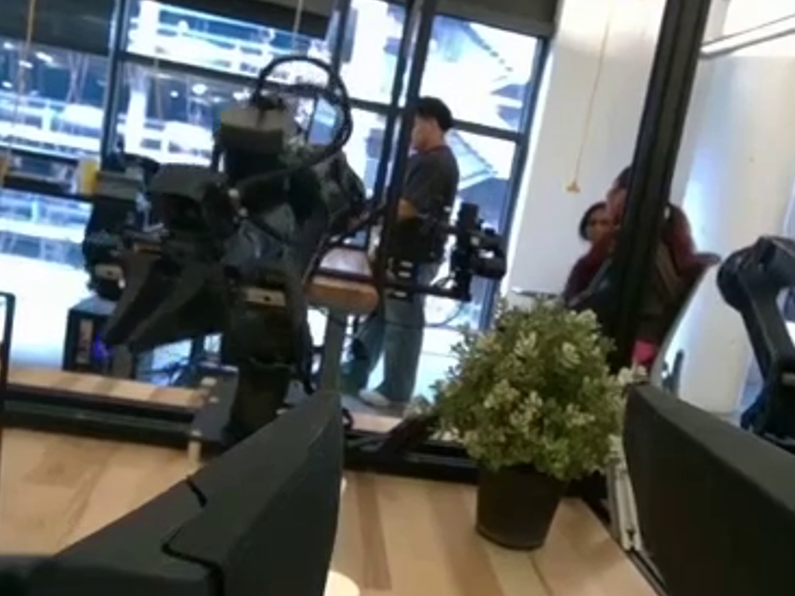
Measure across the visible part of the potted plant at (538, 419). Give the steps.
Real size ~ 16.9 cm
Edge pixels: (502, 310), (563, 493)
Size in pixels = sqrt((563 - 502)**2 + (493 - 310)**2) = 193 px
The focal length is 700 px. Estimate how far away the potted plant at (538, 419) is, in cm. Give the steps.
Depth = focal length * real size / size in pixels = 700 * 16.9 / 193 = 61.3 cm
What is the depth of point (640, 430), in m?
0.100
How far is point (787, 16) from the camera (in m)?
3.559
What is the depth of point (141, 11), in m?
3.676
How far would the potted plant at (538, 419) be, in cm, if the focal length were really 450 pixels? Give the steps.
Depth = focal length * real size / size in pixels = 450 * 16.9 / 193 = 39.4 cm
